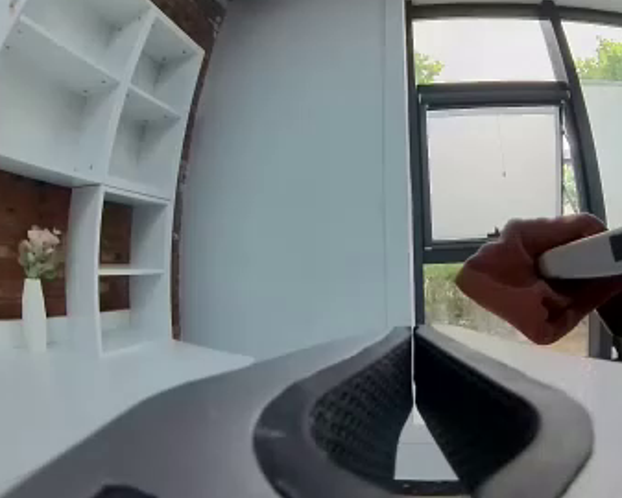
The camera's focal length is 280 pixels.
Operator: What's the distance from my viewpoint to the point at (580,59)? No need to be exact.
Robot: 845 millimetres
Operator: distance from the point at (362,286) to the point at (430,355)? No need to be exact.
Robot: 1027 millimetres
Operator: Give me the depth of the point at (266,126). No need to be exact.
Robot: 1295 millimetres
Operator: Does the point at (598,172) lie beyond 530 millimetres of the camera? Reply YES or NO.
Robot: YES
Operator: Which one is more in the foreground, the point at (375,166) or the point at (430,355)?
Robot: the point at (430,355)
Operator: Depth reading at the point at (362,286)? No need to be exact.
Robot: 1102 millimetres
